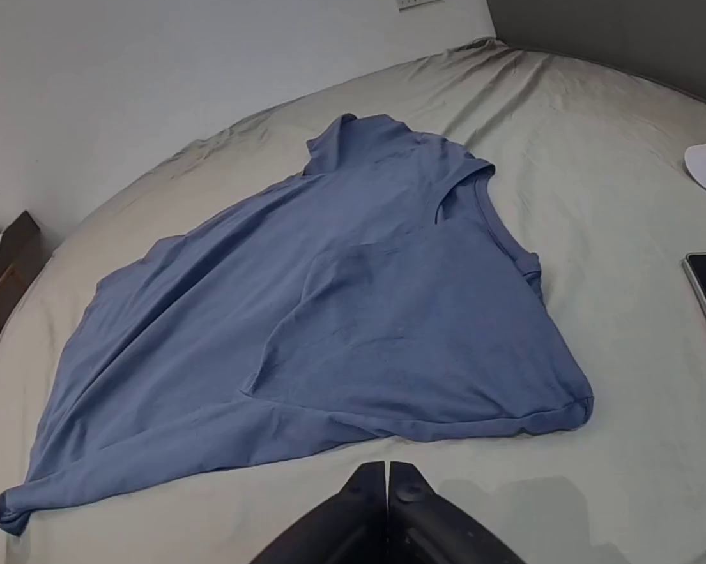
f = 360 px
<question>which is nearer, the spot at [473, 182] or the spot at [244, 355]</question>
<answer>spot at [244, 355]</answer>
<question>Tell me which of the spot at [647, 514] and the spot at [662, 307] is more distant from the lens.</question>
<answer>spot at [662, 307]</answer>
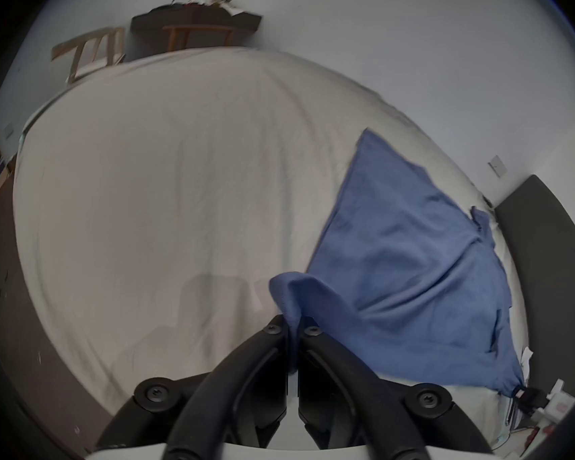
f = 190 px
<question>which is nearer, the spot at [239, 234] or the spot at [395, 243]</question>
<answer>spot at [239, 234]</answer>
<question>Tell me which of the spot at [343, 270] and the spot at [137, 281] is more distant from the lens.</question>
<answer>spot at [343, 270]</answer>
